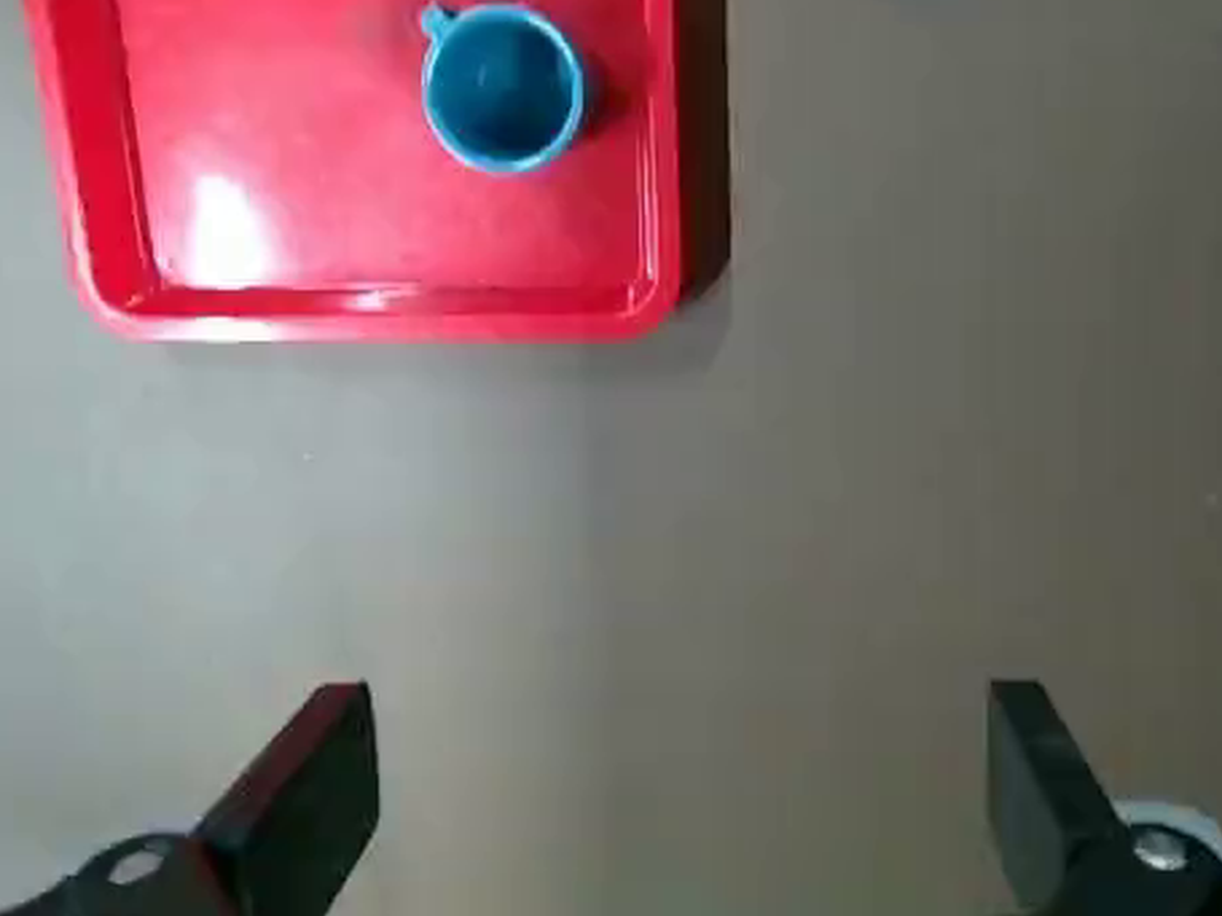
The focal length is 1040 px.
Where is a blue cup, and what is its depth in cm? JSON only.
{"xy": [503, 73], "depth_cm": 53.4}
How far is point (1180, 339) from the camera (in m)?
0.554
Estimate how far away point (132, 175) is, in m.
0.568
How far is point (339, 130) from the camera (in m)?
0.557
